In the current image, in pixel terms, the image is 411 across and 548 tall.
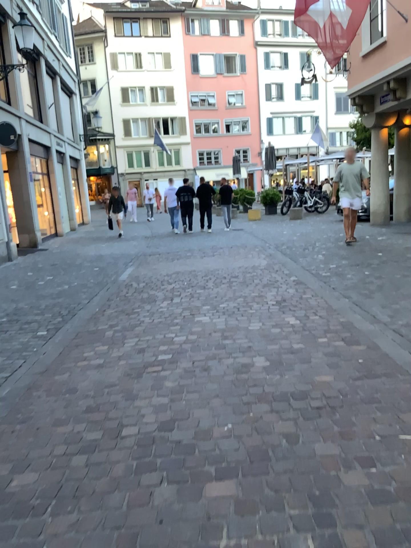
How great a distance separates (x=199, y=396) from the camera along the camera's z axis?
2.78 meters

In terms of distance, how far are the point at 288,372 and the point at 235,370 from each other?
36 cm

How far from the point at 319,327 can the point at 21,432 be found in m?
2.45

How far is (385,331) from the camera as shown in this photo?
3762mm

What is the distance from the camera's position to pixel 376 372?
2941mm

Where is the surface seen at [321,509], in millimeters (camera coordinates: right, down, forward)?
(439, 911, 1720)

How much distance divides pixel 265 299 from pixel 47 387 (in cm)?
251

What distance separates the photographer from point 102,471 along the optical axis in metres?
2.10

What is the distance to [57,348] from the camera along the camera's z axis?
399cm

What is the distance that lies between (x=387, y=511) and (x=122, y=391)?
5.77ft

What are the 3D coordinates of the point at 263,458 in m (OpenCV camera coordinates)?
(0.27, 0.87, 2.08)

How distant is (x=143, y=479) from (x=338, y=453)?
879 millimetres

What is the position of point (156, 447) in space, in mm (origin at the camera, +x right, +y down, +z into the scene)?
(-238, 886, 2252)

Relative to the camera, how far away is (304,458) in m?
2.05

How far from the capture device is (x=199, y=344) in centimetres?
370

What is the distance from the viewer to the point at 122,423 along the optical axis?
253cm

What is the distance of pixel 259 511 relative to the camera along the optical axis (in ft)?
5.69
